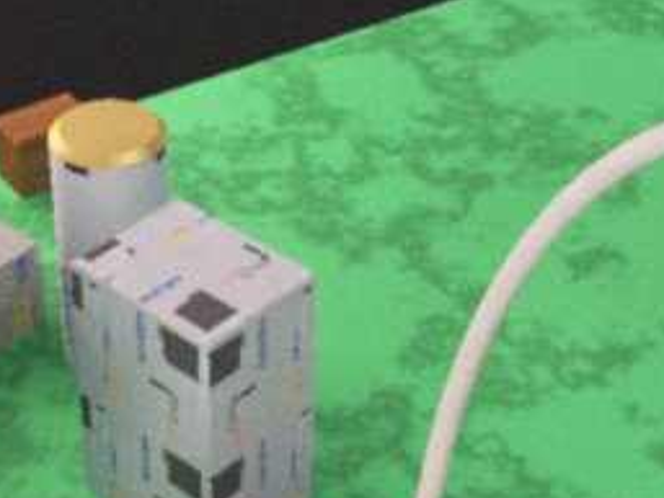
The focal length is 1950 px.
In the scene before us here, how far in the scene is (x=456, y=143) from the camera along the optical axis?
1102 mm

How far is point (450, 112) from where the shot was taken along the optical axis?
112.7cm

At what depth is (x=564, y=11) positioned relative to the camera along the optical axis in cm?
122.3

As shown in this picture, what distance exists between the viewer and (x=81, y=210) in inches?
33.92
